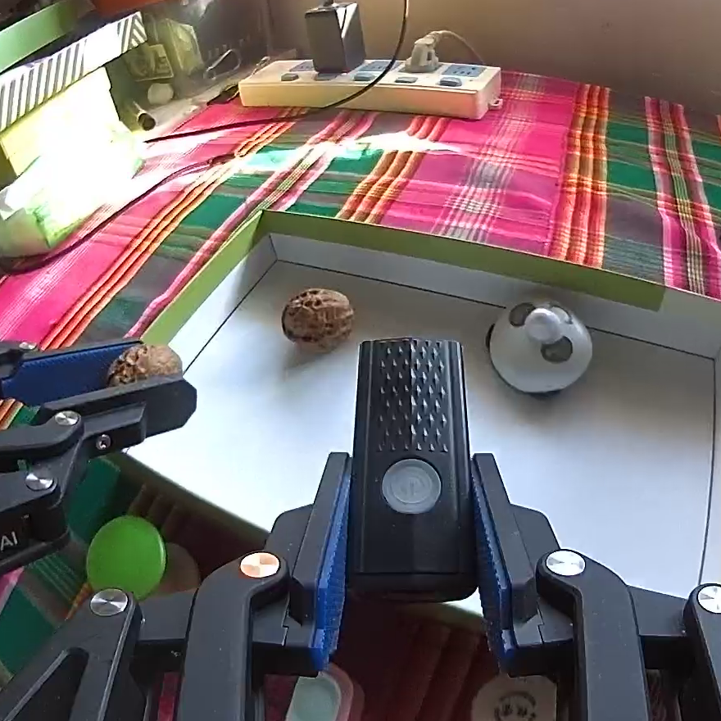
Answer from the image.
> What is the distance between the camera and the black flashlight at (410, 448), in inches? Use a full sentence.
The black flashlight at (410, 448) appears at a camera distance of 4.4 in.
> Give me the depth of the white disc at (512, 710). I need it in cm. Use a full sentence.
The white disc at (512, 710) is at a depth of 11.3 cm.
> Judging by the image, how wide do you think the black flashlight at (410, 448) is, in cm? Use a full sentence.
Width-wise, the black flashlight at (410, 448) comes in at 2.7 cm.
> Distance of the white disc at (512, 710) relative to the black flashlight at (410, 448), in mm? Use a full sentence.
A straight line from the black flashlight at (410, 448) to the white disc at (512, 710) would be 86 mm long.
